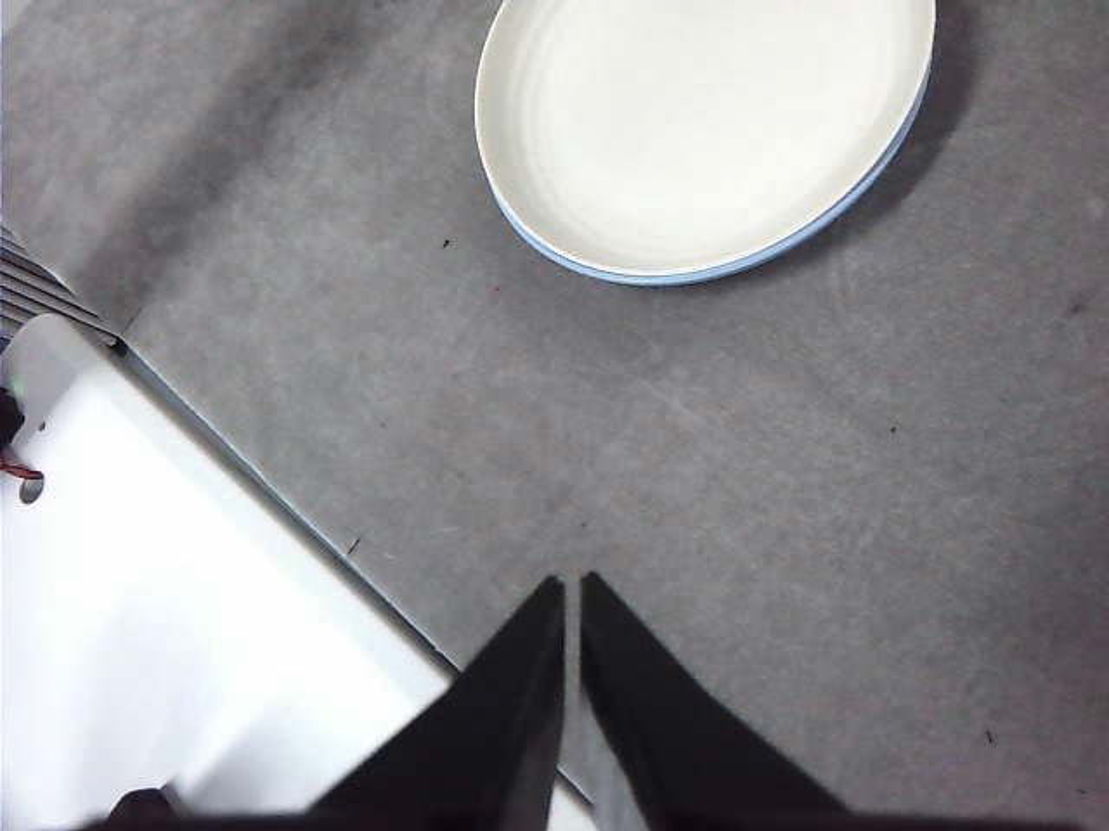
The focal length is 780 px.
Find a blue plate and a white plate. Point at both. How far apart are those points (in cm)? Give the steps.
Blue plate: at (591, 265), depth ≈ 33.6 cm
White plate: at (700, 125), depth ≈ 36.0 cm
Difference across the image ≈ 8.6 cm
Depth difference = 36.0 − 33.6 = 2.4 cm
Total distance = √(difference across the image² + depth difference²) = √(8.6² + 2.4²) = 8.9 cm
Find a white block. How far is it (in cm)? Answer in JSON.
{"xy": [155, 591], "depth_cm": 39.7}
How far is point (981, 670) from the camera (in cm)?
26.3
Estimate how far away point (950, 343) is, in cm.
29.8
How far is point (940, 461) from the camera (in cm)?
28.7
